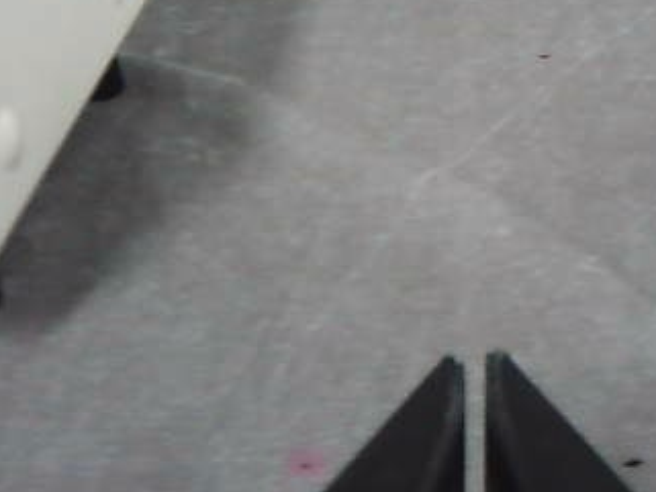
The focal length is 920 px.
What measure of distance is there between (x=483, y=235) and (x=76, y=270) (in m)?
0.139

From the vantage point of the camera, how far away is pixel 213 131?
39.5 centimetres

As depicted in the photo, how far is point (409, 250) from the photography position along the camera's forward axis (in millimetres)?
324

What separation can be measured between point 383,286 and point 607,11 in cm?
24.3

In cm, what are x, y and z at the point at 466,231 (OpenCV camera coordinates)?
(5.0, -0.5, 33.0)

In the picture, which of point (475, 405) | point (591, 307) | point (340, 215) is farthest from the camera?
point (340, 215)

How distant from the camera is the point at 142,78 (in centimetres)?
43.6

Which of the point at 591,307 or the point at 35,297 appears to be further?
the point at 35,297

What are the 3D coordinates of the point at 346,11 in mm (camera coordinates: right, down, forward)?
(9, -124, 482)

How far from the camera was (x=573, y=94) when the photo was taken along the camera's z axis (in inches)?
15.74

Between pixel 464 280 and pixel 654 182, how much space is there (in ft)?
0.309

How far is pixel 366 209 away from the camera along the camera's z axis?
0.346 m

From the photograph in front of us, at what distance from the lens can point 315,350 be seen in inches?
11.46

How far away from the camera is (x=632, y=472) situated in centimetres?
24.4

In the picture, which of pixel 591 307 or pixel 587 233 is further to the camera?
pixel 587 233

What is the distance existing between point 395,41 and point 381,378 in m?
0.222

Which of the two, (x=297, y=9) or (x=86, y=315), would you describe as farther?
(x=297, y=9)

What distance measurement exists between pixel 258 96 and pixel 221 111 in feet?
0.061

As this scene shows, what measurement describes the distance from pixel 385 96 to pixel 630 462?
0.213 meters

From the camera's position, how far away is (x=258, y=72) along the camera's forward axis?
43.4cm

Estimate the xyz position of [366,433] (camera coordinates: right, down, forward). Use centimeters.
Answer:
(1.1, 5.2, 26.4)

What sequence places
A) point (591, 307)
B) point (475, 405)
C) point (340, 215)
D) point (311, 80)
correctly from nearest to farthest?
point (475, 405) → point (591, 307) → point (340, 215) → point (311, 80)

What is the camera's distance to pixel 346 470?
0.093 metres
